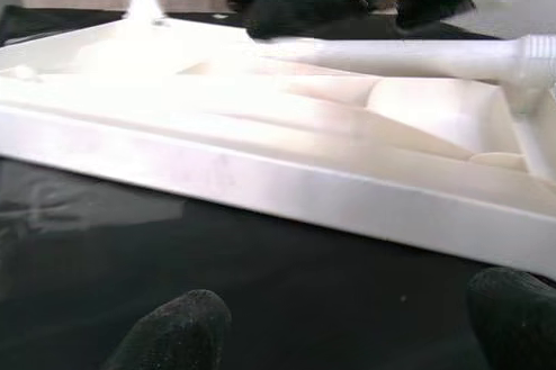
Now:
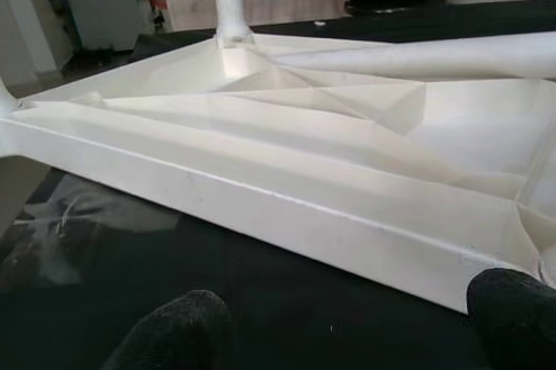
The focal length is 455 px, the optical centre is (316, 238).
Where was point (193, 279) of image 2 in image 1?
[236, 266]
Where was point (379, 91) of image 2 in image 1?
[343, 83]
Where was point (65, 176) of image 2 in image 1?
[4, 163]
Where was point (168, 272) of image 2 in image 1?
[204, 261]
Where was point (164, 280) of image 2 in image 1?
[205, 269]
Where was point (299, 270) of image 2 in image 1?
[341, 250]
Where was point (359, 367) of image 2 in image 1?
[441, 330]
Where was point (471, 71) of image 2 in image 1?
[417, 70]
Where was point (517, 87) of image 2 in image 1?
[458, 86]
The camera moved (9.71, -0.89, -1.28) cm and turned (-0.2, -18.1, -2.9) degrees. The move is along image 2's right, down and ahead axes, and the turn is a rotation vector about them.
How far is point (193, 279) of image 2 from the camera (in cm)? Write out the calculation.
In image 1: (236, 266)
Lens distortion: small
With the camera's turn undone = (236, 266) rotated by (0.2, 18.1, 2.9) degrees = (380, 264)
Parallax in x = 380 - 193 = 187 px
Pixels from centre = 380 - 316 = 64 px
Depth = (focal length * move right - pixels from centre * move ahead) / parallax = (455 * 9.71 - 64 * (-1.28)) / 187 = (4418.05 - (-81.92)) / 187 = 4499.97 / 187 = 24.1 cm
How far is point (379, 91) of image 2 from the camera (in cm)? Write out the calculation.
In image 1: (343, 83)
Lens distortion: small
With the camera's turn undone = (343, 83) rotated by (0.2, 18.1, 2.9) degrees = (504, 75)
Parallax in x = 504 - 379 = 125 px
Pixels from centre = 504 - 316 = 188 px
Depth = (focal length * move right - pixels from centre * move ahead) / parallax = (455 * 9.71 - 188 * (-1.28)) / 125 = (4418.05 - (-240.64)) / 125 = 4658.69 / 125 = 37.3 cm
